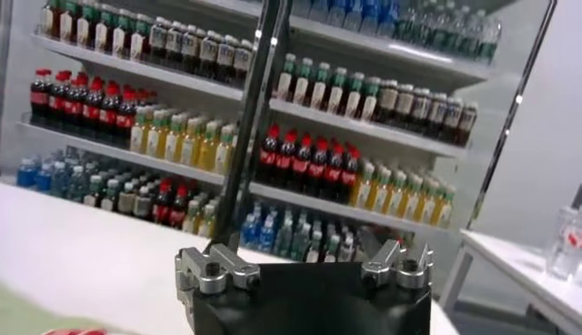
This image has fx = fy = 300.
1. Who is nearer to the camera, the surface at column 166, row 47 or the surface at column 157, row 315? Use a full sentence.
Of the surface at column 166, row 47 and the surface at column 157, row 315, the camera is closer to the surface at column 157, row 315.
2. How far is the surface at column 310, row 93 from where the picture was taken? Use a full sentence.
The z-distance from the camera to the surface at column 310, row 93 is 1.27 m.
3. What depth would a depth sensor at the camera report for the surface at column 545, row 181? Use a full sentence.
Looking through the camera, the surface at column 545, row 181 is about 1.91 m away.
